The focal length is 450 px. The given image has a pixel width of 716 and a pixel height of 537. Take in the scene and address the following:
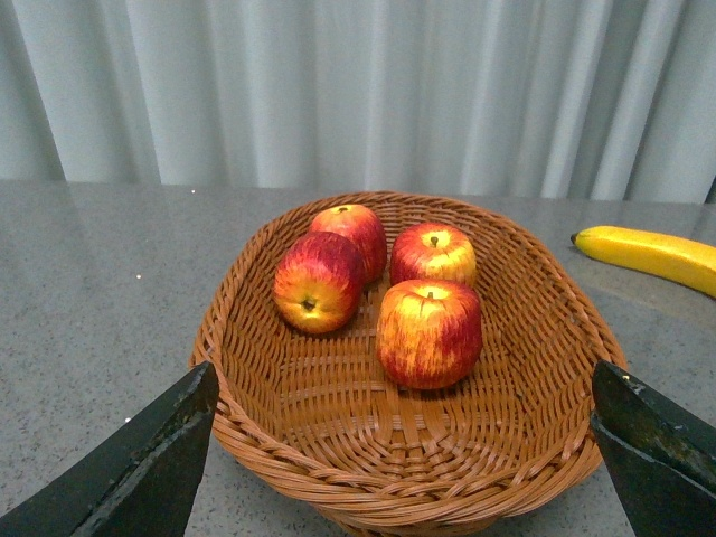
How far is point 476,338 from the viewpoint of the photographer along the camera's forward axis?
26.8cm

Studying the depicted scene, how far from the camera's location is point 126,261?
1.515ft

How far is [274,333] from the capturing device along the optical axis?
0.323 m

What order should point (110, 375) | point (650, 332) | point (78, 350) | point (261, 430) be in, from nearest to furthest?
1. point (261, 430)
2. point (110, 375)
3. point (78, 350)
4. point (650, 332)

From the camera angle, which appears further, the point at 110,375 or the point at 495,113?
the point at 495,113

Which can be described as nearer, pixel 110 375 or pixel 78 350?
pixel 110 375

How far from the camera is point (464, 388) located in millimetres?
292

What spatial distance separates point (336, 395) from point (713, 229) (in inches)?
21.84

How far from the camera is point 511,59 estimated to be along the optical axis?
0.578 meters

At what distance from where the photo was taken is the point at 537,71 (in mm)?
594

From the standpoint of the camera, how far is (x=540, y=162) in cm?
65.2

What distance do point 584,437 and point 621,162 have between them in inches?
22.26

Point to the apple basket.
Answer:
(369,471)

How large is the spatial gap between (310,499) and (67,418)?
20.3cm

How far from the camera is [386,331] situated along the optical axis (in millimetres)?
270

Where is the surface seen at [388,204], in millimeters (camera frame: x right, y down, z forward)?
(31, -71, 449)

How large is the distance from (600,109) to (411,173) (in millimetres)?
273

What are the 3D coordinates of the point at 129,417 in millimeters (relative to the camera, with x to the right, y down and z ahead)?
(-145, 91, 281)
